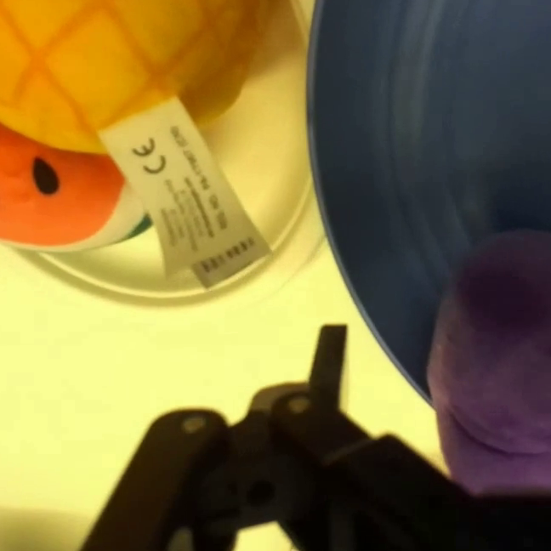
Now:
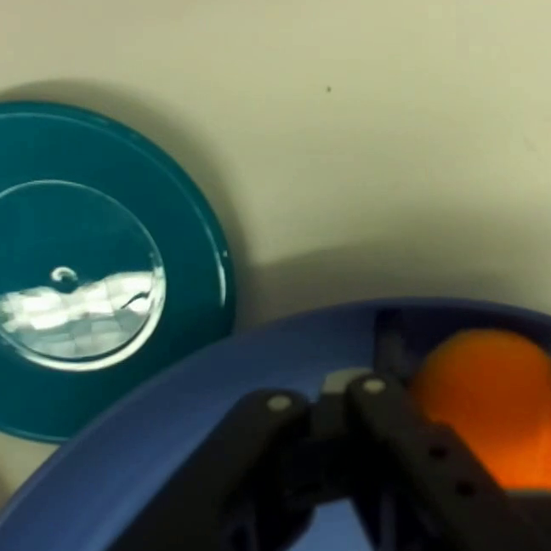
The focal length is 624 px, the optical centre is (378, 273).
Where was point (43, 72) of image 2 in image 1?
out of view
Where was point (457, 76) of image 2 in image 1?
out of view
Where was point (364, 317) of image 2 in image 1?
moved
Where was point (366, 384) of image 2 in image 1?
on the gripper
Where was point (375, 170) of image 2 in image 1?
out of view
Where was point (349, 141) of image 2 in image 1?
out of view
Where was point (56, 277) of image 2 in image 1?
out of view
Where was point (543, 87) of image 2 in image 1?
out of view
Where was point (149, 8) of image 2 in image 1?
out of view
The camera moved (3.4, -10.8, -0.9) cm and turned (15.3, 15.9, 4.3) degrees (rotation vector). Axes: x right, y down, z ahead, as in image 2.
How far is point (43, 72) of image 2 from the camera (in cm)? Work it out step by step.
Same point in image 1: out of view, so can't triangulate
Estimated depth ≈ 17.6 cm
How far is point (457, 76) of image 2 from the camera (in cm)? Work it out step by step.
Same point in image 1: out of view, so can't triangulate
Estimated depth ≈ 17.9 cm
